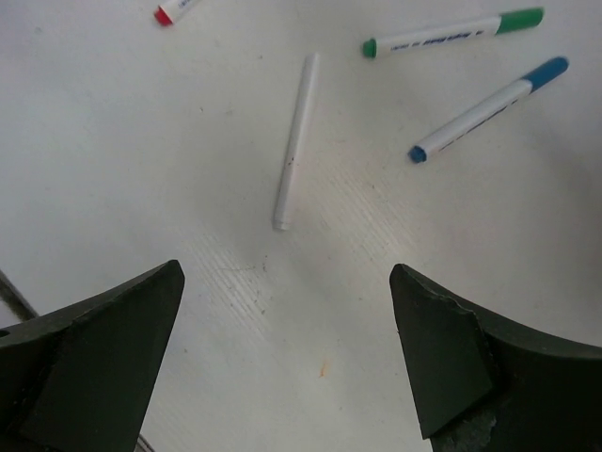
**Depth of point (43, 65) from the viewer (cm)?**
25.5 cm, roughly.

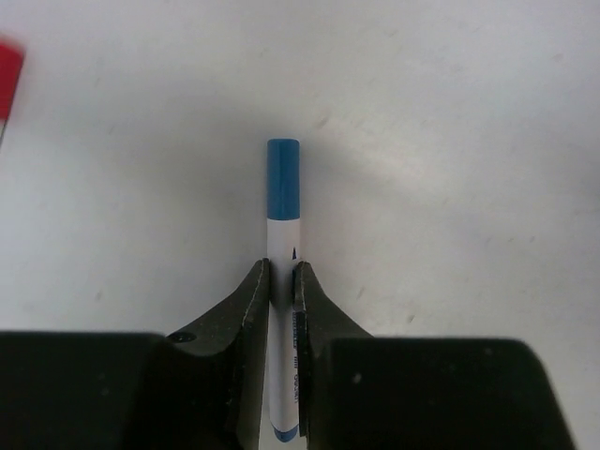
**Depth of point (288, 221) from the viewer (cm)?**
13.8 cm, roughly.

